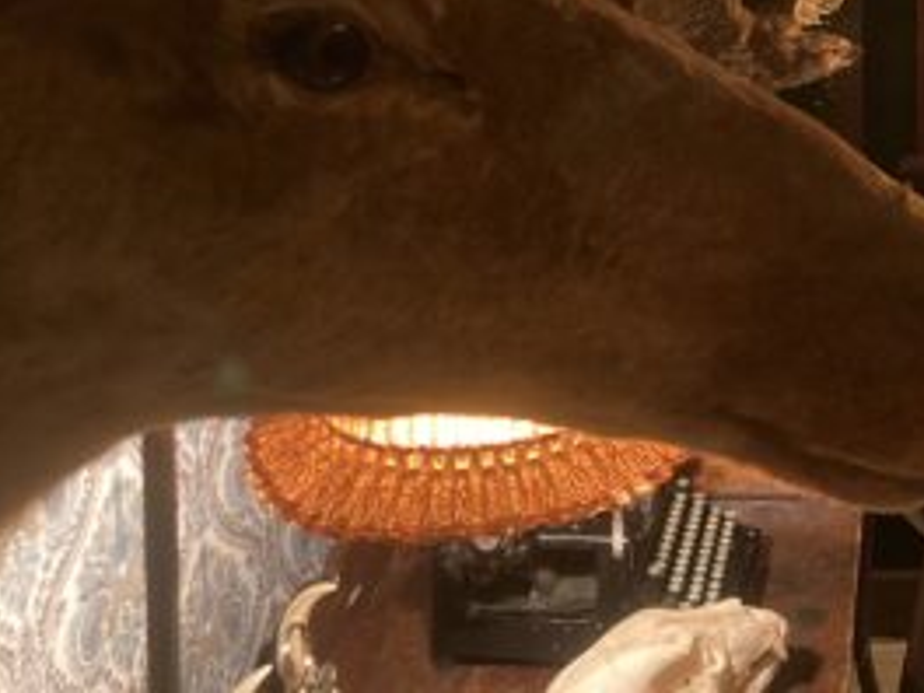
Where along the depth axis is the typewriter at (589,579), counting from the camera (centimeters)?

298.5

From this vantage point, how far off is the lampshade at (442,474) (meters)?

2.480

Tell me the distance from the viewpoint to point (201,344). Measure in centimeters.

202.2

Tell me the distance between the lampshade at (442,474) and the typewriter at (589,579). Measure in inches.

21.5

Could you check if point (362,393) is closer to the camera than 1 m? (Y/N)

N

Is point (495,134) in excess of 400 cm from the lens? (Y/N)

N

